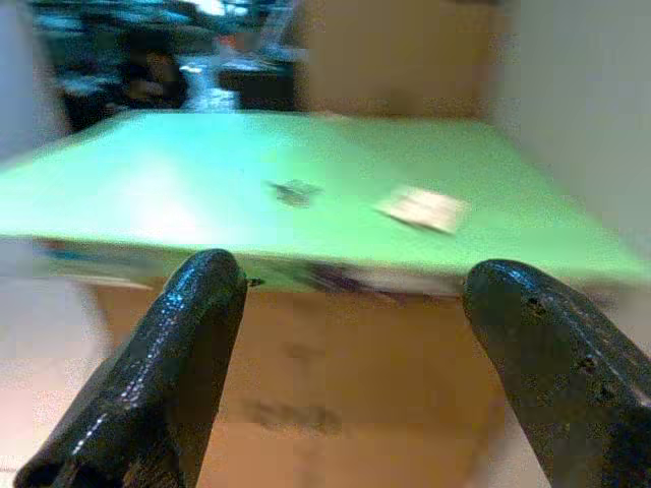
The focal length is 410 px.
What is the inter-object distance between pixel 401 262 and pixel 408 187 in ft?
0.473

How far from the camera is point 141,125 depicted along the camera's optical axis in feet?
2.400

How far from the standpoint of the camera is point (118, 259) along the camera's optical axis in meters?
0.338

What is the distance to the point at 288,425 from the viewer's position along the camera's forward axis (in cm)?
54.9

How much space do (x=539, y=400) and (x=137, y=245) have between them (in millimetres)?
315

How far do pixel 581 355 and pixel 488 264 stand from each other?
3.2 cm

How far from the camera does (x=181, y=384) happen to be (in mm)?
62

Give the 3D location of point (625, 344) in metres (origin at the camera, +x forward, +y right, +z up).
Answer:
(0.064, 0.046, -0.016)

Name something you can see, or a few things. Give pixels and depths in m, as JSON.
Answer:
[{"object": "pale card", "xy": [420, 207], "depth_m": 0.388}, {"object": "keys", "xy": [293, 190], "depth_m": 0.419}]

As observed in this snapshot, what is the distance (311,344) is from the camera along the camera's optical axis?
1.523 feet

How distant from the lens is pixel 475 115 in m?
0.776

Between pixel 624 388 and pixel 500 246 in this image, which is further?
pixel 500 246

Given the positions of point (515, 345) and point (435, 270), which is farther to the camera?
point (435, 270)

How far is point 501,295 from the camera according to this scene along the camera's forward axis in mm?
85

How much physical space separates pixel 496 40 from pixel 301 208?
1.913ft

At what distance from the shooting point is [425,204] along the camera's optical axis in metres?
0.393

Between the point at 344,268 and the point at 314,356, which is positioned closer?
the point at 344,268

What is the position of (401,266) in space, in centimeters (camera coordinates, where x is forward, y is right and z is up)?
(31.3, 5.7, -1.9)
